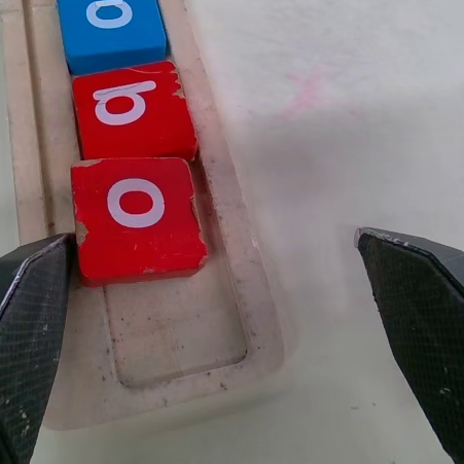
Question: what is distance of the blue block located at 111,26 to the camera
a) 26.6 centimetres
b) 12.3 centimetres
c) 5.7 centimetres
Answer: b

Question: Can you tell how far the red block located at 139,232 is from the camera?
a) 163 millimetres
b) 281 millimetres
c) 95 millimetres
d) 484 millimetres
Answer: c

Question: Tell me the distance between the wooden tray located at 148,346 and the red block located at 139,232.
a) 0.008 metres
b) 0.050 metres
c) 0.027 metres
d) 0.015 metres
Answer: c

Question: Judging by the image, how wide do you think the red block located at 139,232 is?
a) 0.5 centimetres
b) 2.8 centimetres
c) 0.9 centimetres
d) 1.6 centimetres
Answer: b

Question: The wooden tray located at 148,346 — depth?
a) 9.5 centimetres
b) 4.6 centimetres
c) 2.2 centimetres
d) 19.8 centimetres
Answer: a

